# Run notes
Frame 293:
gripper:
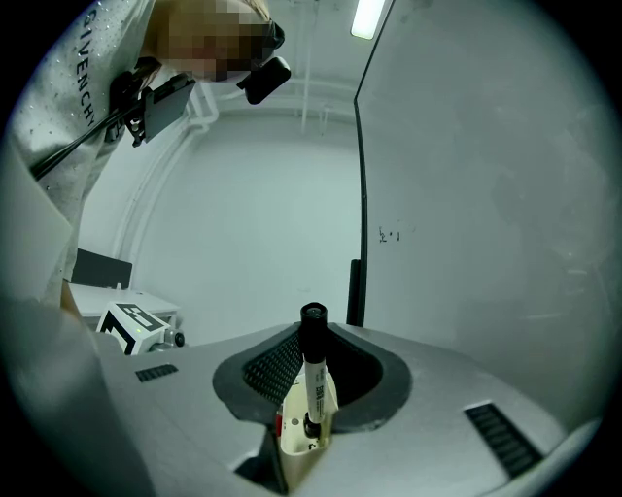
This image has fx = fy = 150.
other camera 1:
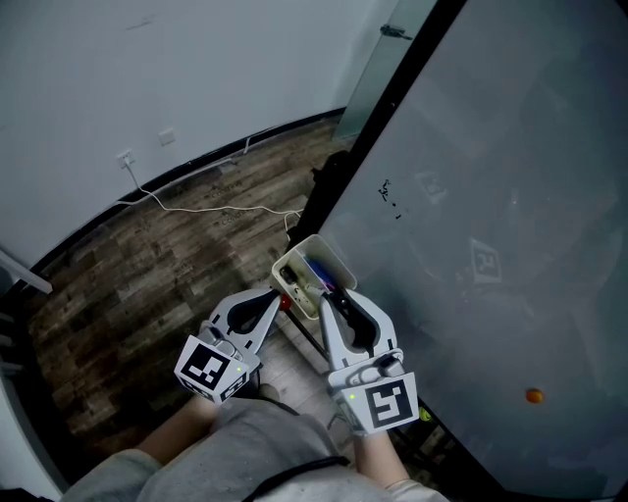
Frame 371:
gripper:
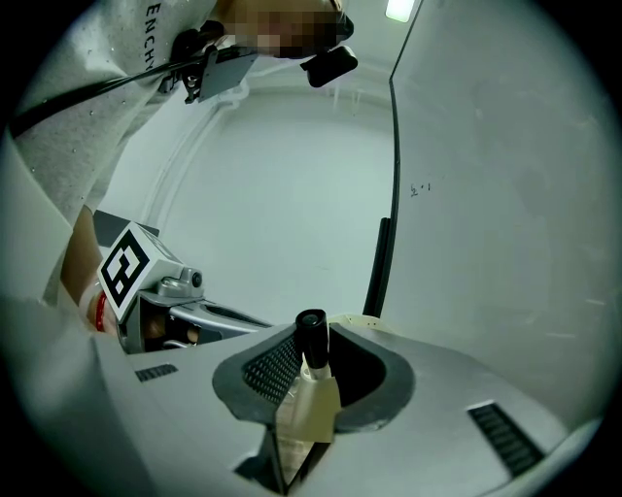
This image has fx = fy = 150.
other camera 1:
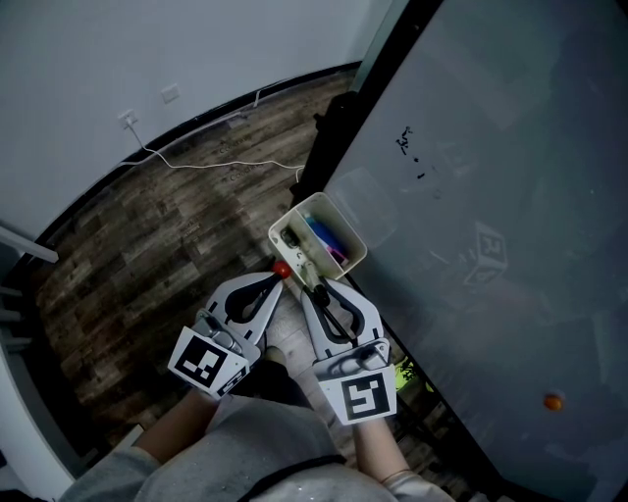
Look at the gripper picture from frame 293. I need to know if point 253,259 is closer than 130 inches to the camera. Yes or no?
yes
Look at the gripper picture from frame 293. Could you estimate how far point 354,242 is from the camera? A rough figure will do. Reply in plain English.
From the lens, point 354,242 is about 57 inches away.
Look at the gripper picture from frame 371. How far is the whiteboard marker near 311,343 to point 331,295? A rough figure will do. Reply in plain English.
A string stretched from the whiteboard marker near 311,343 to point 331,295 would measure 50 inches.
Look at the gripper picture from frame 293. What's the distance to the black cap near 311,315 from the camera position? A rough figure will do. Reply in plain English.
The distance between the lens and the black cap near 311,315 is 4 inches.
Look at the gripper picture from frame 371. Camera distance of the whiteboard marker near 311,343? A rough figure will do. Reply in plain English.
The depth of the whiteboard marker near 311,343 is 4 inches.
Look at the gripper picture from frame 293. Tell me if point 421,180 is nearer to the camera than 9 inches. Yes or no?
yes
